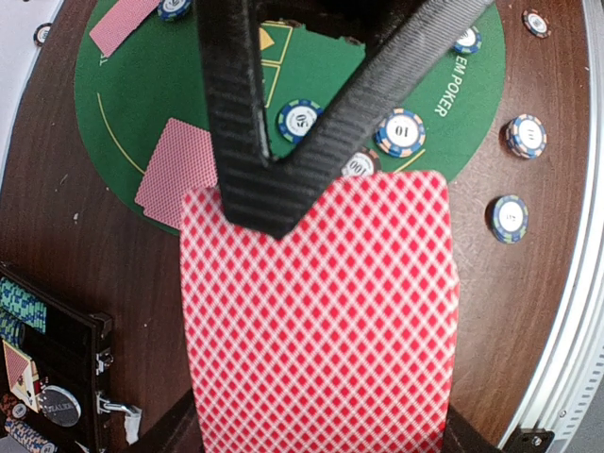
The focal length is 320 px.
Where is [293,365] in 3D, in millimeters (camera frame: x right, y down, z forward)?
(-4, 29, 68)

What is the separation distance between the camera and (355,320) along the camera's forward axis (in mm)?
65

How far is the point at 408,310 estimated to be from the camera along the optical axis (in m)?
0.064

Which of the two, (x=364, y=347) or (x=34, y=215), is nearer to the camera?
(x=364, y=347)

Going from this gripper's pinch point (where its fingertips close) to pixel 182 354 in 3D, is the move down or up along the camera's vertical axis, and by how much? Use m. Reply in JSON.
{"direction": "down", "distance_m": 0.064}

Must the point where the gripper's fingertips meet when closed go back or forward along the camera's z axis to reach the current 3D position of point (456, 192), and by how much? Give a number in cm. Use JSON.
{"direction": "forward", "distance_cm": 16.8}

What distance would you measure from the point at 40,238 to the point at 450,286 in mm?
421

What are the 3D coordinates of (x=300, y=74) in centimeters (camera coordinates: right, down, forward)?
(-0.9, -14.5, 26.0)

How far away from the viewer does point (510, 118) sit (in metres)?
0.254

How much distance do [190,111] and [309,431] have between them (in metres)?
0.282

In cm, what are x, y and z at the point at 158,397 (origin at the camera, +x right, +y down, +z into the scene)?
(-16.5, 17.6, 28.8)

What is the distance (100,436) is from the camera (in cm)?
26.8

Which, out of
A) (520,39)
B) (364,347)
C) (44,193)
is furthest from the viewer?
(44,193)

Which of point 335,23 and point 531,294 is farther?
point 531,294

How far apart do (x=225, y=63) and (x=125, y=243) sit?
0.945 ft

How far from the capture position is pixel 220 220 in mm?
69

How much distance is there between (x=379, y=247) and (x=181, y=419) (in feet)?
0.209

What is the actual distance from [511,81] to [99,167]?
0.431 metres

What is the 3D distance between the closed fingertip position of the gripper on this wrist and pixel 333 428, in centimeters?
2.7

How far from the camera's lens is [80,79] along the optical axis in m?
0.273

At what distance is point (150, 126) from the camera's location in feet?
0.887

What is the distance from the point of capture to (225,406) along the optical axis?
7.0 cm

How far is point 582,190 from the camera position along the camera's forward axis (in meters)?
0.251

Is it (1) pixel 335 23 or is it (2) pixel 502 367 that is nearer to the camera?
(1) pixel 335 23

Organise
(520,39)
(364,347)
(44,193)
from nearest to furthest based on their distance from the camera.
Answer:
(364,347), (520,39), (44,193)

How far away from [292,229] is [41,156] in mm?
400

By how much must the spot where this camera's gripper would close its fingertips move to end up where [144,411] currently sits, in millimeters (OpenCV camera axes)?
(-189, 147, 197)
